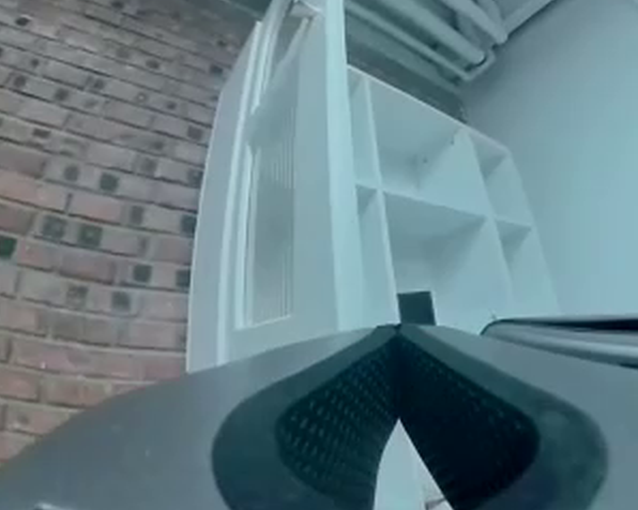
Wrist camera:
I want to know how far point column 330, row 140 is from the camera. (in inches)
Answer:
roughly 7.2 in
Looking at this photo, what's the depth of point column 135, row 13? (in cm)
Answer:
roughly 74.4 cm
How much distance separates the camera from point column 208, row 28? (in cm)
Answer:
roughly 86.6 cm
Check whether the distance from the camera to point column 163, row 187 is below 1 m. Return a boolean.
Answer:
true
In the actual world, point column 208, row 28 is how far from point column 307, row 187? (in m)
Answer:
roughly 1.004 m
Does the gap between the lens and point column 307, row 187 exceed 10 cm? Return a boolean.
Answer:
true
